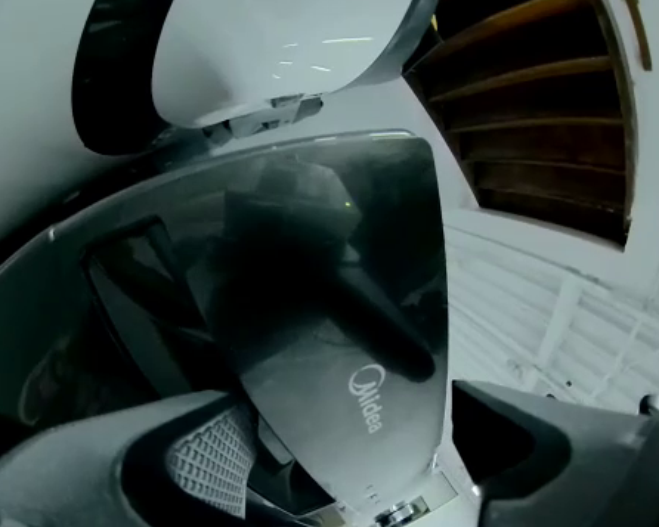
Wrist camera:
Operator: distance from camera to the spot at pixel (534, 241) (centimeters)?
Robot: 122.3cm
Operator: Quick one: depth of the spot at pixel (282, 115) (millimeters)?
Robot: 901mm
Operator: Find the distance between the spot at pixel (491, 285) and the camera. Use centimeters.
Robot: 204.7cm
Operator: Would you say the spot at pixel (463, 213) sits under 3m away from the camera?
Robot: yes
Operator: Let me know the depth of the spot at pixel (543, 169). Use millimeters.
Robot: 1024mm
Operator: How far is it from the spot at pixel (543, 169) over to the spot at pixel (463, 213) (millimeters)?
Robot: 881mm
